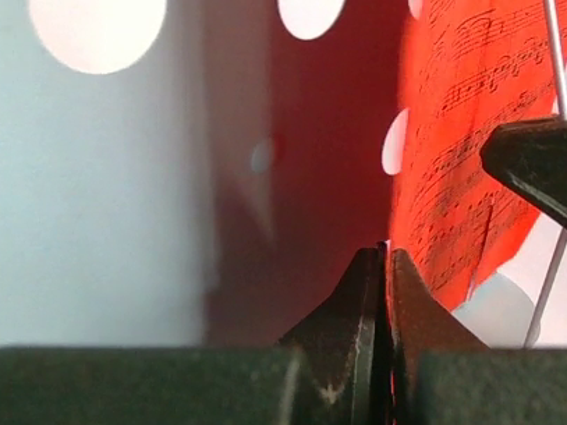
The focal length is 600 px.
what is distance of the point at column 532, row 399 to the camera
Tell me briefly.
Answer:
Close to 0.031m.
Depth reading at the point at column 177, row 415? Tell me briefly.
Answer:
Estimated at 0.034m.
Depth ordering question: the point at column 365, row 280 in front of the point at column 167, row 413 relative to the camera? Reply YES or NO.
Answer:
NO.
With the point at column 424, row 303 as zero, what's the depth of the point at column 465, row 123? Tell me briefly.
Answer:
By about 0.083m.
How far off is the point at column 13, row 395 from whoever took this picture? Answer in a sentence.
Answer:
It's about 0.037m away.
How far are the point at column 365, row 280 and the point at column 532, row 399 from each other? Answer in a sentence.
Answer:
It comes to 0.085m.
